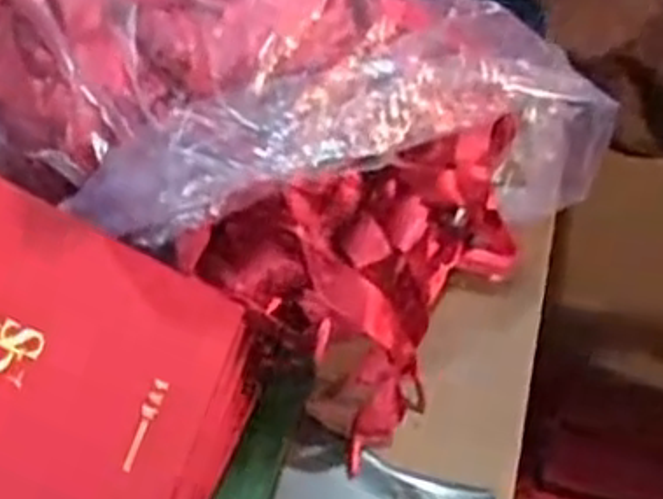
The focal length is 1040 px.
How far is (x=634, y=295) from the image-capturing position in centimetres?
92.4

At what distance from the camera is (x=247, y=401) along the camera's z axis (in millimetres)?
487

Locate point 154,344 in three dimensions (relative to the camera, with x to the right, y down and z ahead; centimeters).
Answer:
(-7.7, 4.1, 44.5)

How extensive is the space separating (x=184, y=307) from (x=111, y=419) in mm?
61

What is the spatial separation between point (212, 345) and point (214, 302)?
0.019 meters

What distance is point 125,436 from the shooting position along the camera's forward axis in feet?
1.385

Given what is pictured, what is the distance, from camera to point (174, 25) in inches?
20.02

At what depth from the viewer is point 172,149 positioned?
1.454ft

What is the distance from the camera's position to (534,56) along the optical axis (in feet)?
1.722

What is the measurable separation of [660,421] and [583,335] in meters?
0.115

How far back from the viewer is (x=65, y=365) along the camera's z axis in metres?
0.421

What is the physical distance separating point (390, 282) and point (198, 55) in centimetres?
13.9

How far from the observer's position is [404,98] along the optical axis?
469 mm

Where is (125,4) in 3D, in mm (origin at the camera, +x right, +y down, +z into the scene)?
(-103, -122, 506)

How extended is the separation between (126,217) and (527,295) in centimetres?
23.4

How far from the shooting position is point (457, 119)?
493 millimetres

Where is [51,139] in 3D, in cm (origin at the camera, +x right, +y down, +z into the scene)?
(-13.9, -5.5, 50.1)

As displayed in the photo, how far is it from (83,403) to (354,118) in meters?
0.168
